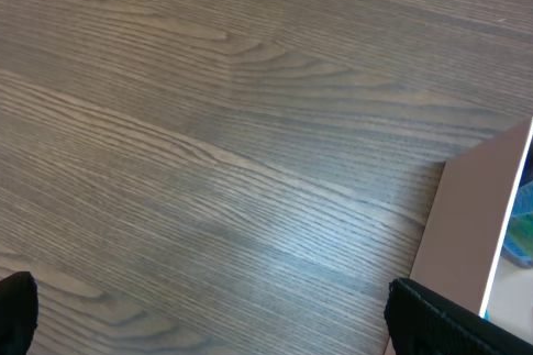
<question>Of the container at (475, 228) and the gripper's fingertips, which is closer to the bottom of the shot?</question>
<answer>the gripper's fingertips</answer>
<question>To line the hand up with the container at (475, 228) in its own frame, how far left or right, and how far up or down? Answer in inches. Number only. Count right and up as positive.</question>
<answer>[6.8, -2.7]</answer>
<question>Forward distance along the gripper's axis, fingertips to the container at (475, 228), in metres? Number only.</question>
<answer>0.123</answer>
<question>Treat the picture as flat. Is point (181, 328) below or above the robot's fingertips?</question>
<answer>below</answer>
